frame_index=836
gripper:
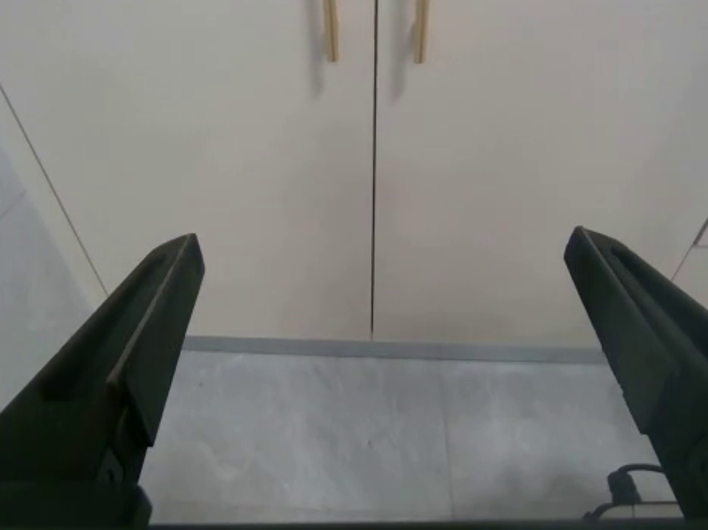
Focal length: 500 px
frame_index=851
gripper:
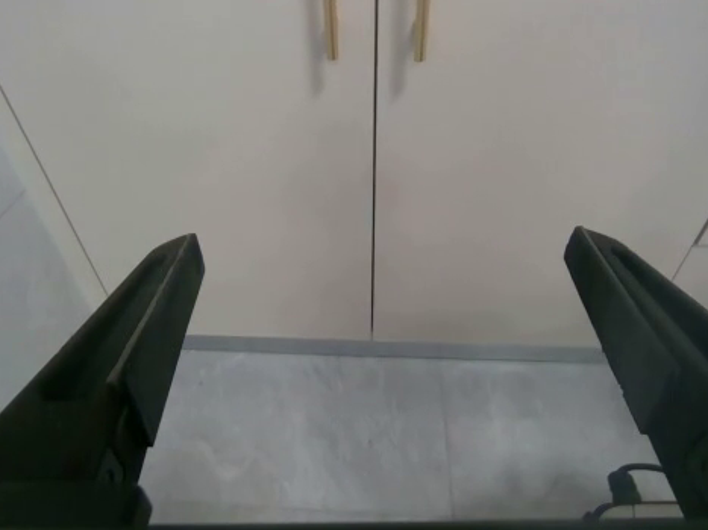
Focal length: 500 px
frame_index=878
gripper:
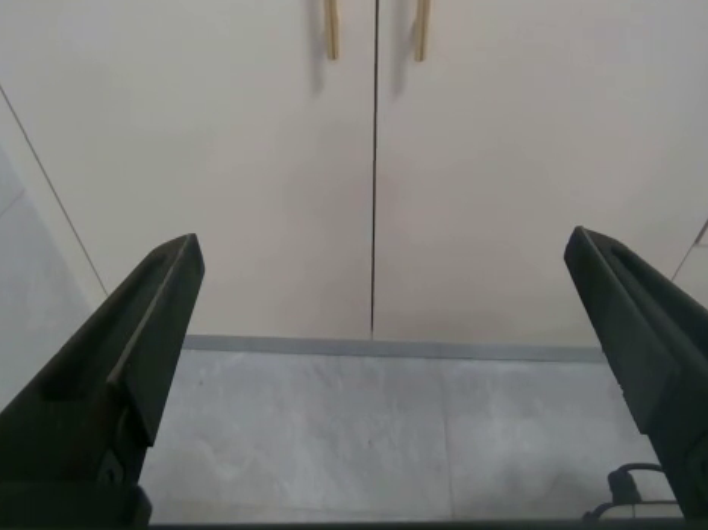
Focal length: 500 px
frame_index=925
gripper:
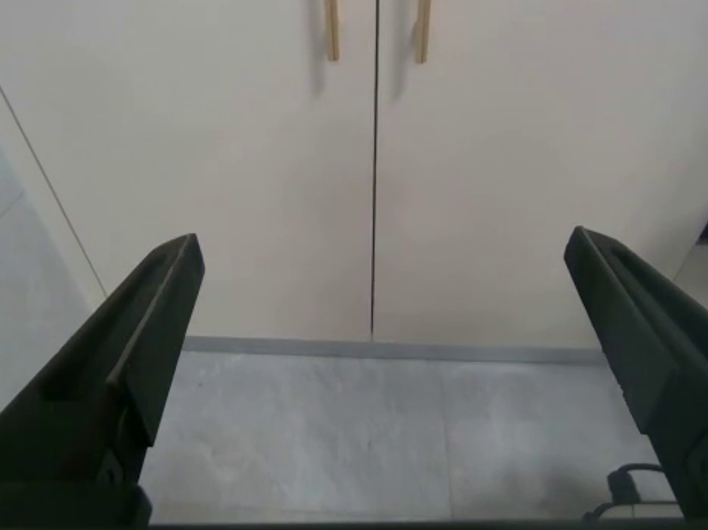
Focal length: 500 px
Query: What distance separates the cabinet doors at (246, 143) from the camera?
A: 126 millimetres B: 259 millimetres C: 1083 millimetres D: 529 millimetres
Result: D
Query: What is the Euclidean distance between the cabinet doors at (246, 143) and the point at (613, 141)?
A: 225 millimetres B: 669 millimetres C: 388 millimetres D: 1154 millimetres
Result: C
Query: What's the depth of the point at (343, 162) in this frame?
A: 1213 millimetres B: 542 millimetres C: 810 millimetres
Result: B
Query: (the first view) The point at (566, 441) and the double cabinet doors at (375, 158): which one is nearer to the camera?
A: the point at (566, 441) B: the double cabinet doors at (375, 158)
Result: B
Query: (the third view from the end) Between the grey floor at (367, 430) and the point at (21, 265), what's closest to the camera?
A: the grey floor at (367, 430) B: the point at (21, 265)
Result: B
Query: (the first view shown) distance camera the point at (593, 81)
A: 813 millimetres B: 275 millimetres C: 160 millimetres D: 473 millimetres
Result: D
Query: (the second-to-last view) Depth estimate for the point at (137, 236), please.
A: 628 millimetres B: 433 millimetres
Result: A
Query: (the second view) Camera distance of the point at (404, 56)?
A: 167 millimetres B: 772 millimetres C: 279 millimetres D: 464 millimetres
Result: D
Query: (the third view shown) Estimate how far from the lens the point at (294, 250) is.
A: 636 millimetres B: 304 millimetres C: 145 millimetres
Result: A
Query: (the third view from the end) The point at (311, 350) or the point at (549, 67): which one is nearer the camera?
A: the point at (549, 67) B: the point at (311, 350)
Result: A
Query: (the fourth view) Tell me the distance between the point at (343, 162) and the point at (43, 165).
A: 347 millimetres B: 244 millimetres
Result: A
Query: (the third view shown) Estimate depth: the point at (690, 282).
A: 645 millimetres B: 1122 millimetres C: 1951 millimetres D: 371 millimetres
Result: A
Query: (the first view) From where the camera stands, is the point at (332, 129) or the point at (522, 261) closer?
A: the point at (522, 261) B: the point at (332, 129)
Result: B
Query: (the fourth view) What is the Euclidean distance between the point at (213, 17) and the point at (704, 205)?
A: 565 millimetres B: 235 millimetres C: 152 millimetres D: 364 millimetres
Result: A
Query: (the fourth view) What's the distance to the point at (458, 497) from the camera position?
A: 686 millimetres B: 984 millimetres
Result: A
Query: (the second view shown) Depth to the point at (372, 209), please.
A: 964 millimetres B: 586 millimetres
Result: B
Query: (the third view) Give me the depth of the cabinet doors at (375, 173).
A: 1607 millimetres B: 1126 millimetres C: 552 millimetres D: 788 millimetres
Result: C
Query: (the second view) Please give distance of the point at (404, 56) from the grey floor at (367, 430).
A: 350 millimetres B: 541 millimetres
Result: B
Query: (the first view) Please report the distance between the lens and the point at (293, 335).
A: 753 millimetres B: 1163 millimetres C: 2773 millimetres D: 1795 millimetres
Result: A
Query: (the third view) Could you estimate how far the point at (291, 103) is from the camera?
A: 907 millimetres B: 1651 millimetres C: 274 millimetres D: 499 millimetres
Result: D
